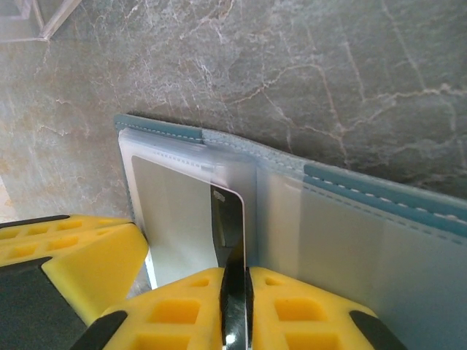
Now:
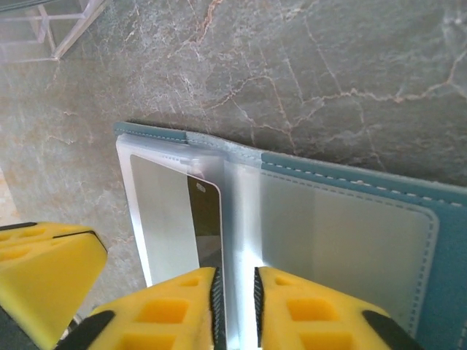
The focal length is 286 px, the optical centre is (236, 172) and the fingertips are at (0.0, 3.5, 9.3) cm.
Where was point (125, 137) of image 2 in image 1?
[129, 133]
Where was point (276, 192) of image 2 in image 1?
[321, 211]
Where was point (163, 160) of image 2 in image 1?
[179, 164]
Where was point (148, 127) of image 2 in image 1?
[155, 122]
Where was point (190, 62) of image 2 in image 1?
[210, 44]
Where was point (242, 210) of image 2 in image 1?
[273, 225]
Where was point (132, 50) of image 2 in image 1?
[135, 29]
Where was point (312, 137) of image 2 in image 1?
[373, 145]
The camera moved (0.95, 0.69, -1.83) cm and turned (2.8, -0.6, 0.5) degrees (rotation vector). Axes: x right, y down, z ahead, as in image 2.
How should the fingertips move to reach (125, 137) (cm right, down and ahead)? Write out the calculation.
Match in image 1: (129, 133)
Lens distortion: small
With the camera's turn undone = (129, 133) rotated by (-2.8, 0.6, -0.5) degrees = (133, 148)
Shift in y = 148 - 137 = 11 px
Pixels from centre = 148 - 172 = -24 px
Depth = (focal length * move down - pixels from centre * move ahead) / shift = (286 * 0.69 - (-24) * (-1.83)) / 11 = (197.34 - 43.92) / 11 = 153.42 / 11 = 13.9 cm
Right of the camera = (x - centre x) * depth / focal length = (125 - 236) * 13.9 / 286 = -5.4 cm
Down from the camera = (y - centre y) * depth / focal length = (137 - 172) * 13.9 / 286 = -1.7 cm
Offset = (right, down, depth) - fingertips = (-5.4, -1.7, 13.9) - (0.0, 3.5, 9.3) = (-5.4, -5.2, 4.6) cm
Between the fingers? no
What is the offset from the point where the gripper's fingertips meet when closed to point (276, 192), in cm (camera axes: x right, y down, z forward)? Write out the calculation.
Match in image 1: (321, 211)
Lens distortion: small
With the camera's turn undone = (321, 211) rotated by (-2.8, 0.6, -0.5) degrees = (325, 225)
Shift in x = 325 - 276 = 49 px
Pixels from centre = 325 - 236 = 89 px
Depth = (focal length * move right - pixels from centre * move ahead) / shift = (286 * 0.95 - 89 * (-1.83)) / 49 = (271.7 - (-162.87)) / 49 = 434.57 / 49 = 8.9 cm
Right of the camera = (x - centre x) * depth / focal length = (276 - 236) * 8.9 / 286 = 1.2 cm
Down from the camera = (y - centre y) * depth / focal length = (192 - 172) * 8.9 / 286 = 0.6 cm
Offset = (right, down, depth) - fingertips = (1.2, 0.6, 8.9) - (0.0, 3.5, 9.3) = (1.2, -2.9, -0.4) cm
Between the fingers? no
